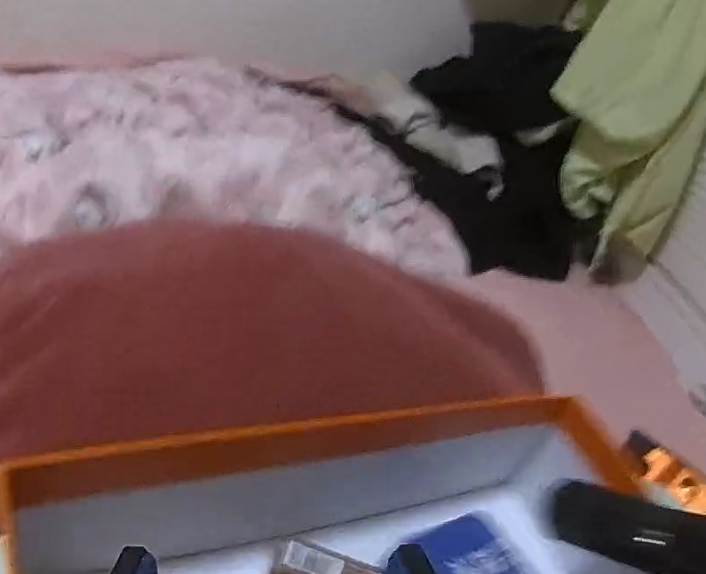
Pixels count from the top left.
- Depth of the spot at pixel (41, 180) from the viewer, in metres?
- The spot at pixel (41, 180) sits about 0.421 m away.
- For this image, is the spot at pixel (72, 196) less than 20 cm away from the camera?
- no
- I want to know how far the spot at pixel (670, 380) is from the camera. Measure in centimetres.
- I'd estimate 84.7 cm.
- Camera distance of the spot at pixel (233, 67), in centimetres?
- About 106.7 cm from the camera.
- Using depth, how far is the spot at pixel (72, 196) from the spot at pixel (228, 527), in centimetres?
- It comes to 33.8 cm.
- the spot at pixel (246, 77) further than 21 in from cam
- yes
